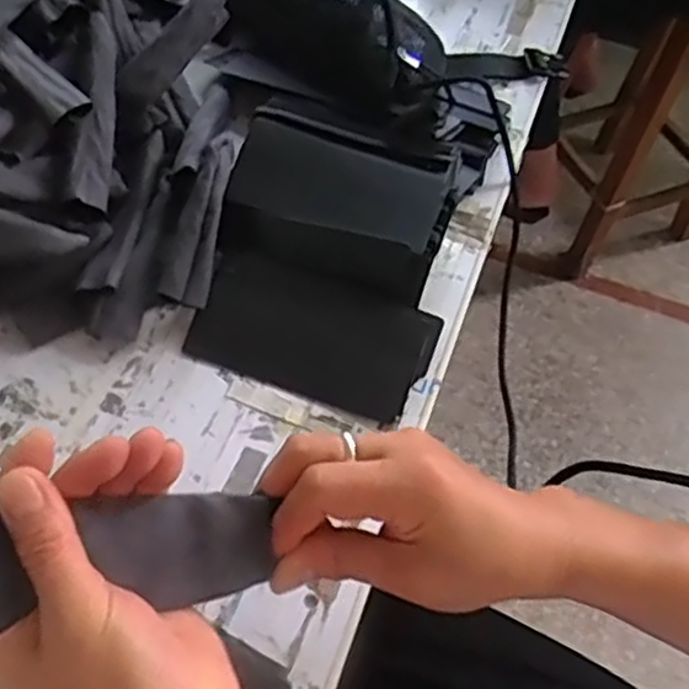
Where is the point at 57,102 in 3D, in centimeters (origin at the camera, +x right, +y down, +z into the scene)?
(-19.2, -16.1, 52.0)

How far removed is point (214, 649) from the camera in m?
0.326

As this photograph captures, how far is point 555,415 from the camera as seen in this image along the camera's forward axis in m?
1.435

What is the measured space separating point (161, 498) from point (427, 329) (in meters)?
0.280

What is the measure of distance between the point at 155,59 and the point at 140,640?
426 mm

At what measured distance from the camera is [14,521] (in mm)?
298

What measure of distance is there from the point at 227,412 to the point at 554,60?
0.460m

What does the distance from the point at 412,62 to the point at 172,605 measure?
18.12 inches

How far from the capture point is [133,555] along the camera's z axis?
326mm

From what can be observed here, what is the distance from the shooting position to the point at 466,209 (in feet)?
2.138

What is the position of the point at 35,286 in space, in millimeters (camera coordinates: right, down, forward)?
(-208, -39, 535)

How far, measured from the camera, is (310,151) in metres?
0.599

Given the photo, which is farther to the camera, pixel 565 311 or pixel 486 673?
pixel 565 311

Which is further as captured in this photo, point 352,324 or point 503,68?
point 503,68

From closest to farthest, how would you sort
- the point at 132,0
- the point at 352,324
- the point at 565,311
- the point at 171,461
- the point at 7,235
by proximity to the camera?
the point at 171,461
the point at 7,235
the point at 352,324
the point at 132,0
the point at 565,311

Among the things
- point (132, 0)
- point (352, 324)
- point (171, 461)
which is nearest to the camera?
point (171, 461)

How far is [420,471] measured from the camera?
33.6 centimetres

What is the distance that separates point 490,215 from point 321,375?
0.205 meters

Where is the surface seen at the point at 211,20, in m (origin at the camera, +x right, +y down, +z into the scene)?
(-0.102, -0.247, 0.597)

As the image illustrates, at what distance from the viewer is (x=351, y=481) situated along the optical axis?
13.18 inches

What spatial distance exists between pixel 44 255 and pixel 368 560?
30.7cm

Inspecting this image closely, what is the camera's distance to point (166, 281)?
551mm
